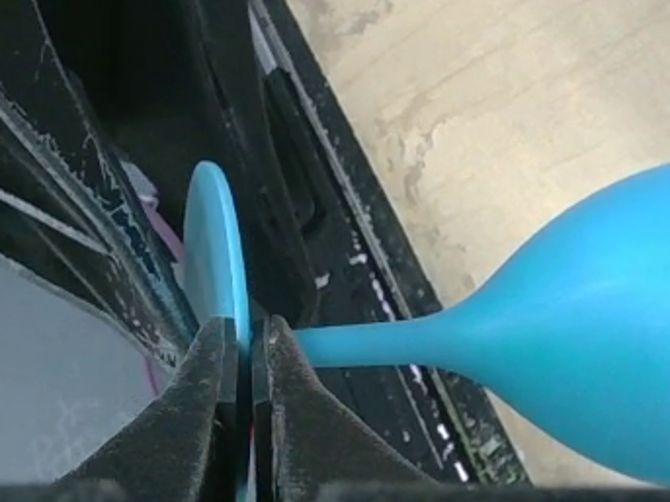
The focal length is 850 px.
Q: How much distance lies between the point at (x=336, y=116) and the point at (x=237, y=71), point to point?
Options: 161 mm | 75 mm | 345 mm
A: 345 mm
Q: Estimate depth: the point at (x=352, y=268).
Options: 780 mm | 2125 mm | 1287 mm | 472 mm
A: 472 mm
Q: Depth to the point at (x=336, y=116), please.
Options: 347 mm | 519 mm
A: 519 mm
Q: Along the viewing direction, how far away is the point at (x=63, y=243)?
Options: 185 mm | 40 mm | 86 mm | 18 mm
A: 185 mm
